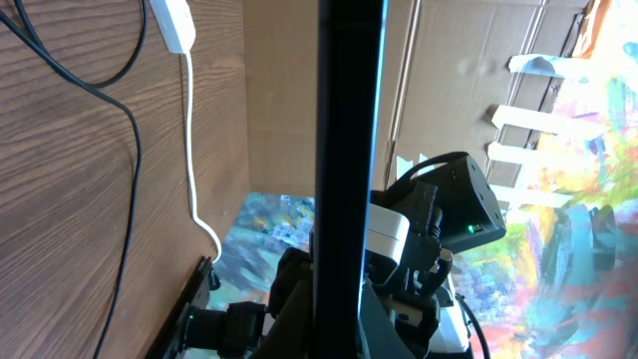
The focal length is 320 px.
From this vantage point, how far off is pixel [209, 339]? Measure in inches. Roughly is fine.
About 21 inches from the camera.
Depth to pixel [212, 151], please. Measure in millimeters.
Roughly 695 millimeters from the viewpoint.
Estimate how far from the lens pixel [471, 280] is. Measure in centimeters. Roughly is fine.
122 centimeters.
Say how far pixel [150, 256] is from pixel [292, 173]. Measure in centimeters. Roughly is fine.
~59 centimeters
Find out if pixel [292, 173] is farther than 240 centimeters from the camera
No
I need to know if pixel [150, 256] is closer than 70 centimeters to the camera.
Yes
